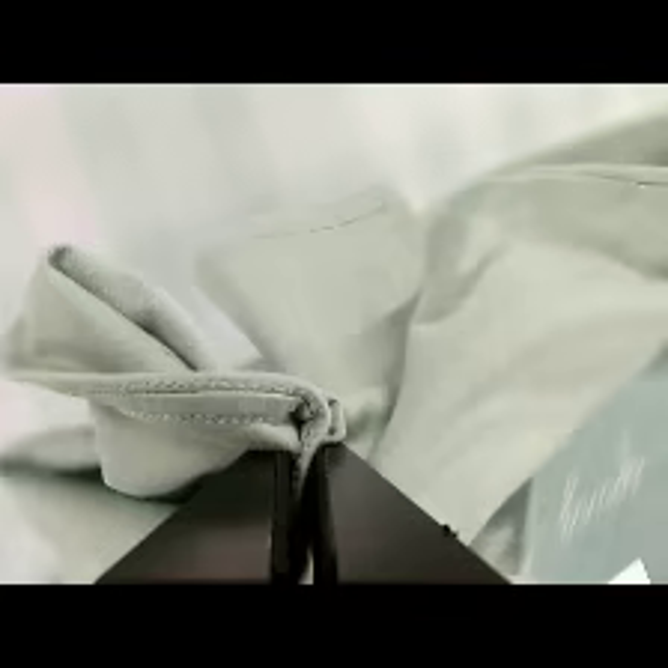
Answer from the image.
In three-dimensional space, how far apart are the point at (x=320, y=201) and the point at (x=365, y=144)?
0.057 m
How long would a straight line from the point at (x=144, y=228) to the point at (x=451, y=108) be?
0.260 m
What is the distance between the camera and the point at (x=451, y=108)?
0.557 m
